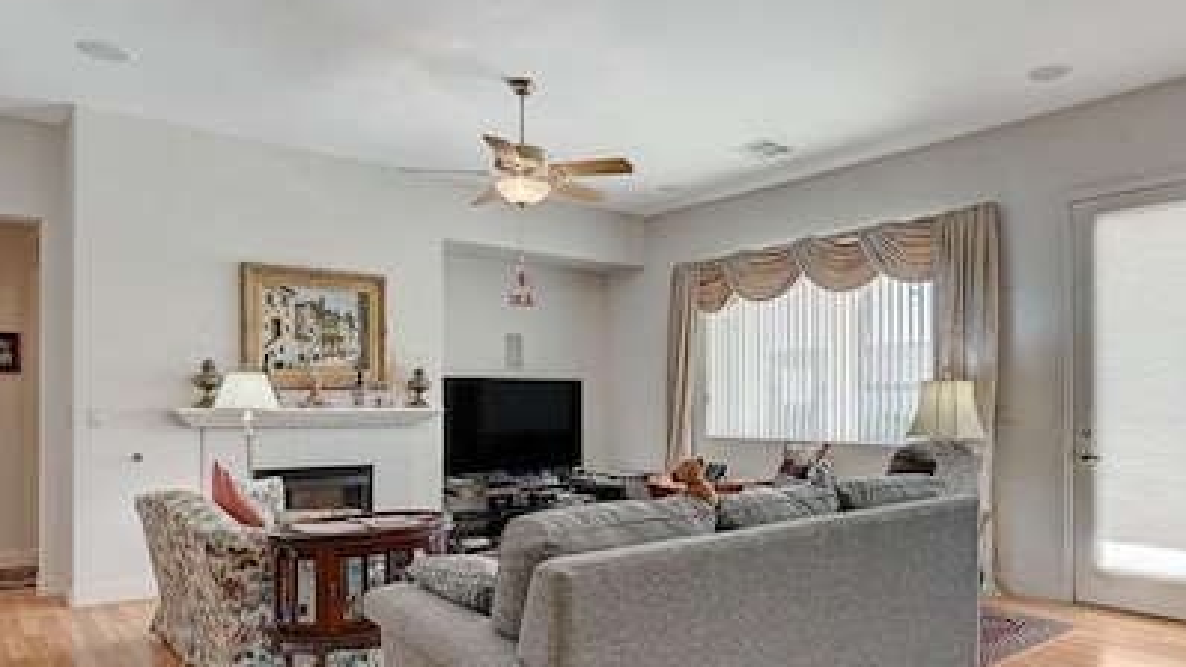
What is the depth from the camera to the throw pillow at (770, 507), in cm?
250.8
